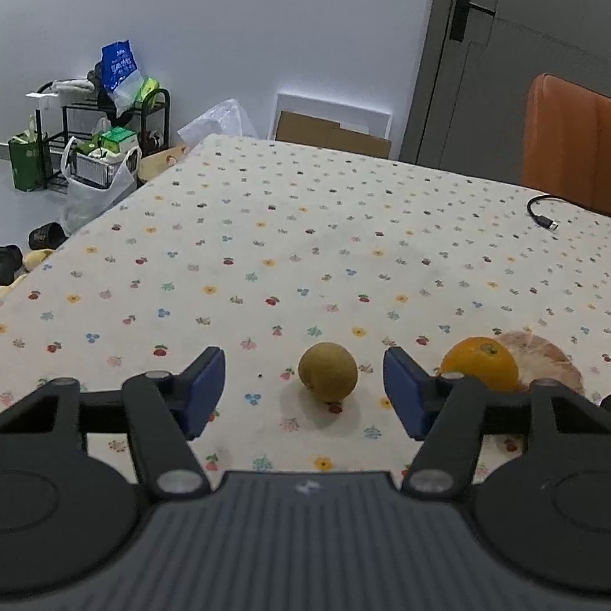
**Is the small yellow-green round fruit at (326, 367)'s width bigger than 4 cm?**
no

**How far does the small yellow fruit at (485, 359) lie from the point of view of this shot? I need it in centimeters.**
The depth is 18.1 cm.

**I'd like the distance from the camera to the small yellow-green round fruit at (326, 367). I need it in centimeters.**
18.2 cm from the camera.

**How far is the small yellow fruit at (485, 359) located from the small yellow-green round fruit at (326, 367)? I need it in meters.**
They're about 0.074 m apart.

